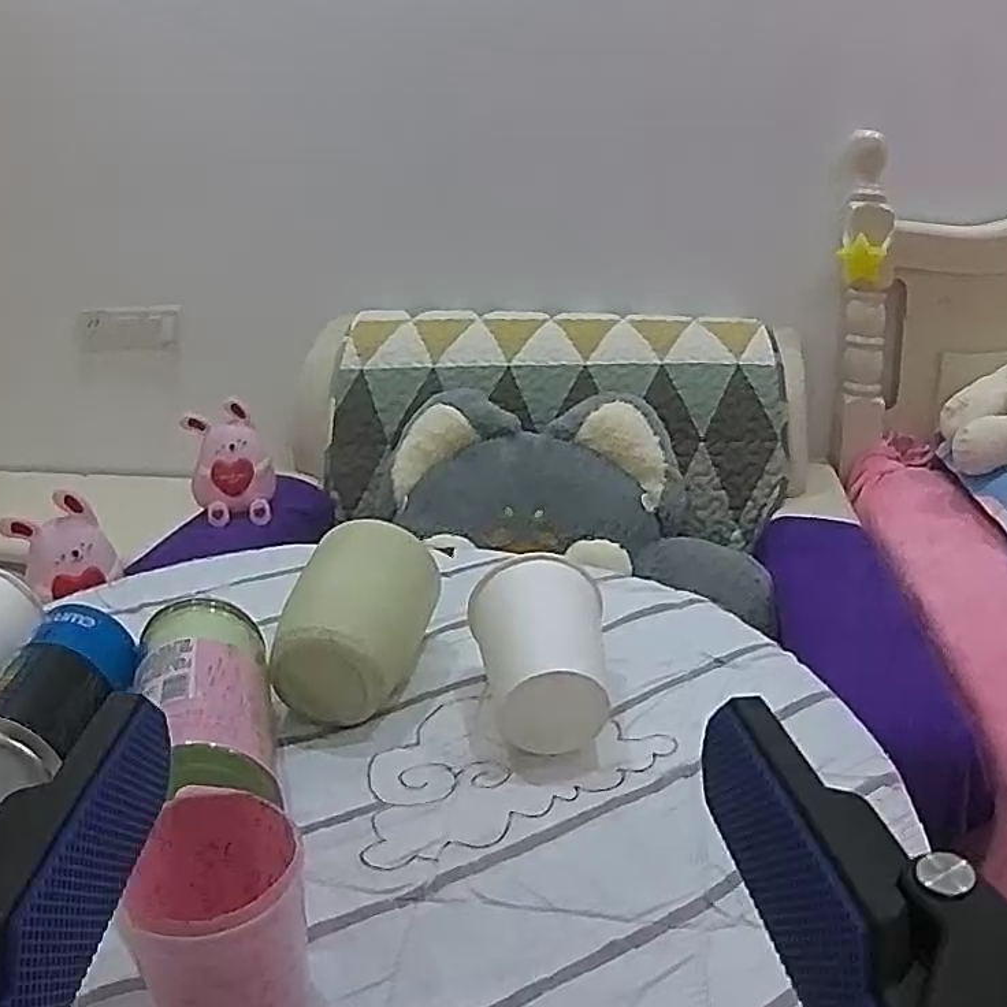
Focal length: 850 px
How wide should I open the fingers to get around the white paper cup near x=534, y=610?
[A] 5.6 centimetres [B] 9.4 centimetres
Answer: A
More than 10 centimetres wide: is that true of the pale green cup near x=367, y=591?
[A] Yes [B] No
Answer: B
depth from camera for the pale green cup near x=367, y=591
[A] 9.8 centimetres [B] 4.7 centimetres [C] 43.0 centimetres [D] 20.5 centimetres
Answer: C
